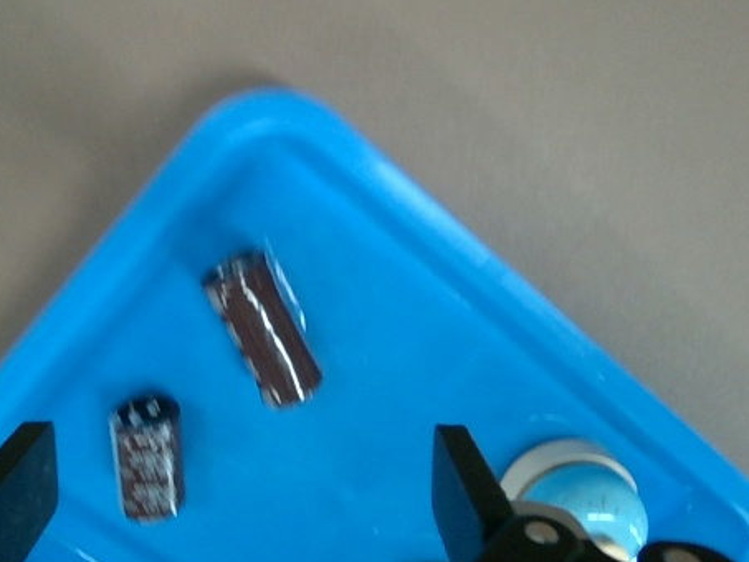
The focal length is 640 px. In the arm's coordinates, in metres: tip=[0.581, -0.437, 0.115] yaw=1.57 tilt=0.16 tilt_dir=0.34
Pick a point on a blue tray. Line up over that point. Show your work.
Blue tray: at (429, 334)
Going straight down, the gripper lands at: (245, 322)
Error right in the image ~ 0.082 m
Error up in the image ~ -0.022 m
Image right, in the arm's axes = (cos(yaw), sin(yaw)) = (cos(1.57), sin(1.57)) = (0.001, 1.000)
Image up, in the arm's axes = (-sin(yaw), cos(yaw)) = (-1.000, 0.001)
Move = error right * image right + error up * image up = 0.082 * (0.001, 1.000) + (-0.022) * (-1.000, 0.001) = (0.022, 0.082) m
Target = tip + move = (0.581, -0.437) + (0.022, 0.082) = (0.603, -0.355) m
Length of the move = sqrt(0.022**2 + 0.082**2) = 0.085 m
Lined up before the move (within 0.02 m)? 0.085 >= 0.02, so no
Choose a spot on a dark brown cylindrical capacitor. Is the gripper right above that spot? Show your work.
Dark brown cylindrical capacitor: at (252, 300)
Going straight down, the gripper lands at: (245, 322)
Error right in the image ~ 0.003 m
Error up in the image ~ 0.009 m
Image right, in the arm's axes = (cos(yaw), sin(yaw)) = (cos(1.57), sin(1.57)) = (0.001, 1.000)
Image up, in the arm's axes = (-sin(yaw), cos(yaw)) = (-1.000, 0.001)
Move = error right * image right + error up * image up = 0.003 * (0.001, 1.000) + 0.009 * (-1.000, 0.001) = (-0.009, 0.003) m
Target = tip + move = (0.581, -0.437) + (-0.009, 0.003) = (0.572, -0.434) m
Length of the move = sqrt((-0.009)**2 + 0.003**2) = 0.009 m
Lined up (within 0.02 m)? 0.009 < 0.02, so yes
